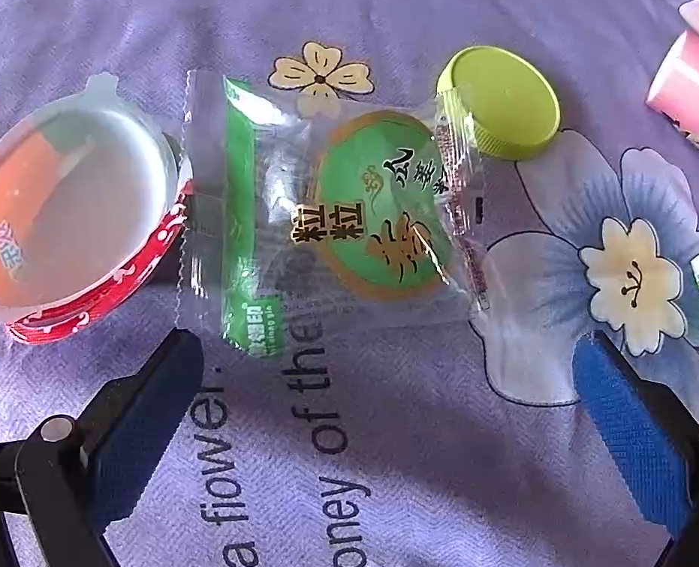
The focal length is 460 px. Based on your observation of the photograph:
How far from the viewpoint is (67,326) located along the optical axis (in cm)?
10.1

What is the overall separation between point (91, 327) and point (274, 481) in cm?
7.0

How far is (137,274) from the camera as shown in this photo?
0.10m

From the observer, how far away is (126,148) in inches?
4.41

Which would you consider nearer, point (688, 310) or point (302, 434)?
point (302, 434)

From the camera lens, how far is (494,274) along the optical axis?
0.518ft

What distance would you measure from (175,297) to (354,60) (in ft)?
0.39

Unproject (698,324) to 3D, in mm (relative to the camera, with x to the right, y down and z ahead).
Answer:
(163, 27, 173)

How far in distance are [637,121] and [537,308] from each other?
0.445ft

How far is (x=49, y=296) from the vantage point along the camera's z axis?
0.336ft

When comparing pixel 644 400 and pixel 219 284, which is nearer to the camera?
pixel 644 400

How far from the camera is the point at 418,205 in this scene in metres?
0.12

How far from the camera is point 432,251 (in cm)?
12.5

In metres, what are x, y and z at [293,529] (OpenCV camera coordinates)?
(-0.017, 0.073, 0.122)

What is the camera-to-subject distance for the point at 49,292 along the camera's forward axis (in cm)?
10.3

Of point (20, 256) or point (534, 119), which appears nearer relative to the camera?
point (20, 256)

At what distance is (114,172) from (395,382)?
0.10 meters

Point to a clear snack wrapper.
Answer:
[338,202]
